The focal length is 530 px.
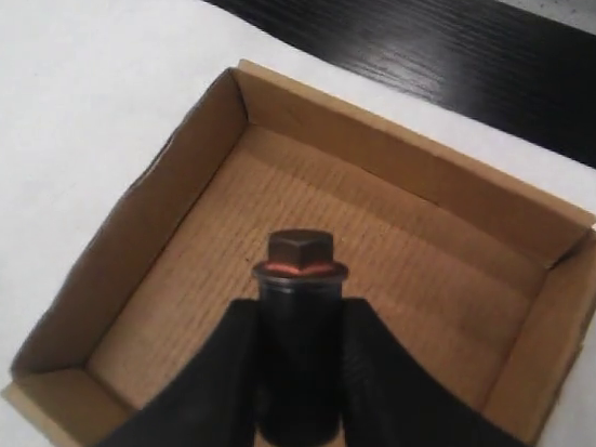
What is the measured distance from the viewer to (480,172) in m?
0.196

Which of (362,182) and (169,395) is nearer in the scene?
(169,395)

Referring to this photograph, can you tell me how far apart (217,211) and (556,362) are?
14.9 centimetres

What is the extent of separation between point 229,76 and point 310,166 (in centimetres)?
5.5

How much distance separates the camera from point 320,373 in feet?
0.356

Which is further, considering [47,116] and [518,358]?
[47,116]

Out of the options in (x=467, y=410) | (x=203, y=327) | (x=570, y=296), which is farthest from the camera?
(x=203, y=327)

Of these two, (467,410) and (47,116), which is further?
(47,116)

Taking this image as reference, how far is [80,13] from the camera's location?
297 millimetres

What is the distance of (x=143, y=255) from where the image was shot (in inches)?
9.26

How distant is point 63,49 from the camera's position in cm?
29.1

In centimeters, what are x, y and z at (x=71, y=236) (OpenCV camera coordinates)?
(-10.8, 0.6, 25.5)

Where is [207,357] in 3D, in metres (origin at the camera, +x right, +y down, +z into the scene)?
(-0.015, 0.022, 0.091)

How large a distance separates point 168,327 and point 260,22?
16.5 cm

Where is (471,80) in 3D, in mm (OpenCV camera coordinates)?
(84, -69, 254)

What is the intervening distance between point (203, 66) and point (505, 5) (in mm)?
158

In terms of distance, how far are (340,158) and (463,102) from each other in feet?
0.217

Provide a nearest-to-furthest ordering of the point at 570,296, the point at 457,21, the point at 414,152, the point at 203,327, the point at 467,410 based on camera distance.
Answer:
the point at 467,410 < the point at 570,296 < the point at 414,152 < the point at 203,327 < the point at 457,21

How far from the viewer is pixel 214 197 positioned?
0.250m

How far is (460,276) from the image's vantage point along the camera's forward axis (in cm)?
22.4

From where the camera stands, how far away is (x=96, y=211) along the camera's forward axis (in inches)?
10.12

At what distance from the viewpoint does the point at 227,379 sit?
3.33 inches

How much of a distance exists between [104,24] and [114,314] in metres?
0.164
